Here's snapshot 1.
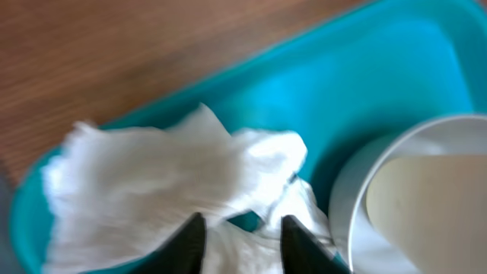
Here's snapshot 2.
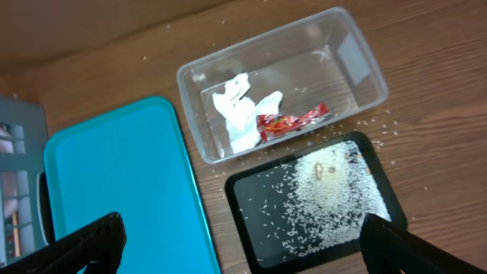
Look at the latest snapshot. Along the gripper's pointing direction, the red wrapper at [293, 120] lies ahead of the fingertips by 365 mm.
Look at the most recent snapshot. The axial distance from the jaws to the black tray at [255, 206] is 298 mm.
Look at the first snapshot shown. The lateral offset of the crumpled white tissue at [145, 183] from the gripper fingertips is 50 mm to the left.
